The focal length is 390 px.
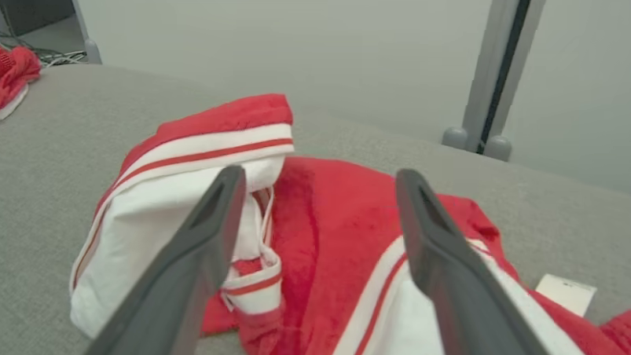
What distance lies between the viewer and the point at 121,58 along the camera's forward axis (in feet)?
3.32

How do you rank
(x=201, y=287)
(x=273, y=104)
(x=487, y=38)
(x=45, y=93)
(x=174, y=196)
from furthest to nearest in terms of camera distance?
1. (x=487, y=38)
2. (x=45, y=93)
3. (x=273, y=104)
4. (x=174, y=196)
5. (x=201, y=287)

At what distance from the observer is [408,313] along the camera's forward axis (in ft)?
0.54

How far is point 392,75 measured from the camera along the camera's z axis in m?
0.66

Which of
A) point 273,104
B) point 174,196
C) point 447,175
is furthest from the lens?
point 447,175

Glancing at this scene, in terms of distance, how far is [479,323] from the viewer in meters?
0.07

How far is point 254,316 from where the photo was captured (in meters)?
0.18

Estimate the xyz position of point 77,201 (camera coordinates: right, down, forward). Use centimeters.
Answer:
(-17.9, 1.8, 29.3)

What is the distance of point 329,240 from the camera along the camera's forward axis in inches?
7.90

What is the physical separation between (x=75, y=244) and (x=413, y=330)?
0.22 meters

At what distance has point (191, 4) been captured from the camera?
0.80 metres

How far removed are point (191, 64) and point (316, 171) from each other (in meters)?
0.76

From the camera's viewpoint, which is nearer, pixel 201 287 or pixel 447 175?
pixel 201 287

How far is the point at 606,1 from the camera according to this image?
0.46m

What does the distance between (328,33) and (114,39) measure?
63.5cm

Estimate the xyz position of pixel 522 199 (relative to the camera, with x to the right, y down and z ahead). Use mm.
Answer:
(167, 17, 307)

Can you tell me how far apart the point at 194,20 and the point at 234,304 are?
0.77 metres

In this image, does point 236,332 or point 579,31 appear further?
point 579,31

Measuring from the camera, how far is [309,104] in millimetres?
777

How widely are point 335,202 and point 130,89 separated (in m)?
0.38

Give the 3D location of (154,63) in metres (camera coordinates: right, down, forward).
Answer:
(-0.400, -0.284, 0.952)

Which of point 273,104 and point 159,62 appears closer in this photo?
point 273,104
